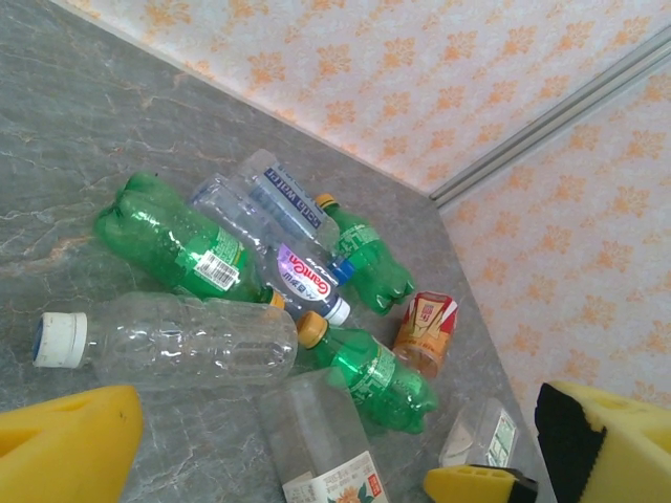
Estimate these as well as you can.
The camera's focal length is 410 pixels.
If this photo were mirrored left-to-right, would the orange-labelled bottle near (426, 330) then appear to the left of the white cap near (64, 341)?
Yes.
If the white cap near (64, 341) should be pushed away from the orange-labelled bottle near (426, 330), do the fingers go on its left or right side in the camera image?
Right.
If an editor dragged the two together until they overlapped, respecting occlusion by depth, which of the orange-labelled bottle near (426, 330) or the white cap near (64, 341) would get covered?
The orange-labelled bottle.
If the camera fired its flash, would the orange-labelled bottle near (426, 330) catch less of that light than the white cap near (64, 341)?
Yes.
